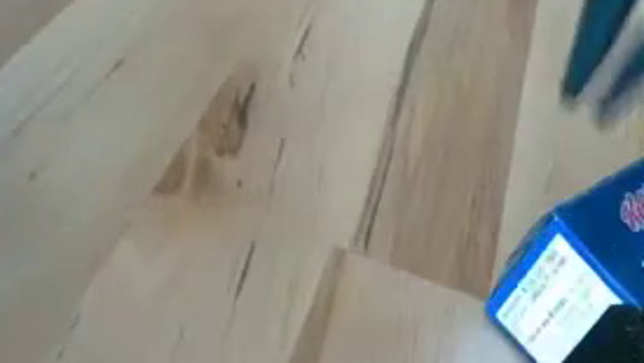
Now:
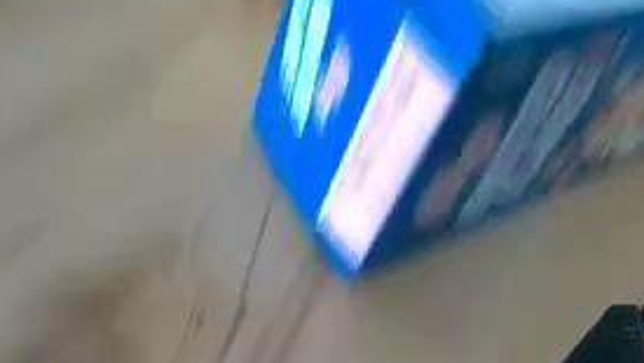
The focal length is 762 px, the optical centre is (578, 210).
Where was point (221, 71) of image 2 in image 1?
[150, 279]
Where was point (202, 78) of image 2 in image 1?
[132, 290]
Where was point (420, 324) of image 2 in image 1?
out of view
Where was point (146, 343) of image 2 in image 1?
out of view
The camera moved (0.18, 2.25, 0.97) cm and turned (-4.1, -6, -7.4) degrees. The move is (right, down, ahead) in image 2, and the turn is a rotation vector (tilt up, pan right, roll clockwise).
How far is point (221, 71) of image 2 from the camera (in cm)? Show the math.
Match in image 1: (150, 279)
Lens distortion: small
Without the rotation = (150, 279) rotated by (4.1, 6, 7.4) degrees = (248, 175)
Disparity in y = 175 − 71 = 104 px
Pixels from centre = 175 − 210 = -35 px
Depth = (focal length × move down − pixels from centre × move ahead) / disparity = (762 × 2.25 − (-35) × 0.97) / 104 = (1714.5 − (-33.95)) / 104 = 1748.45 / 104 = 16.8 cm
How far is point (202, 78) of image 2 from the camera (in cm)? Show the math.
Match in image 1: (132, 290)
Lens distortion: small
Without the rotation = (132, 290) rotated by (4.1, 6, 7.4) degrees = (231, 183)
Disparity in y = 183 − 78 = 105 px
Pixels from centre = 183 − 210 = -27 px
Depth = (focal length × move down − pixels from centre × move ahead) / disparity = (762 × 2.25 − (-27) × 0.97) / 105 = (1714.5 − (-26.19)) / 105 = 1740.69 / 105 = 16.6 cm
